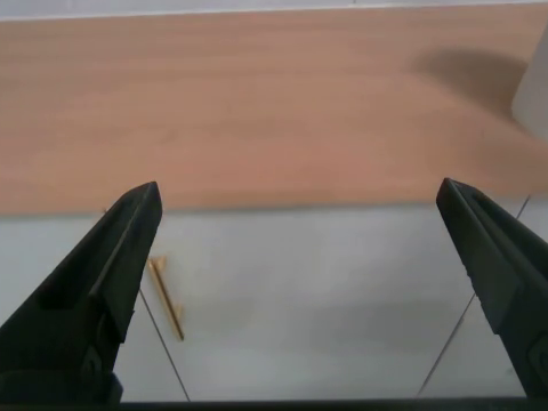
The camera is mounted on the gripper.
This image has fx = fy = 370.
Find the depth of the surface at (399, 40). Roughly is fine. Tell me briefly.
Close to 21 in.
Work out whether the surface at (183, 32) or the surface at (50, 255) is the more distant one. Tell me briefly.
The surface at (183, 32) is the more distant one.
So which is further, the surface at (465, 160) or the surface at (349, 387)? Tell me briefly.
It's the surface at (349, 387).
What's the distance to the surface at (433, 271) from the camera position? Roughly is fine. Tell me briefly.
Maybe 14 in.
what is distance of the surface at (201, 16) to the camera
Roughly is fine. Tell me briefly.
27 in or so.
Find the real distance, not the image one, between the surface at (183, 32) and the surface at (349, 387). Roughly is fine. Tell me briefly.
Around 25 in.
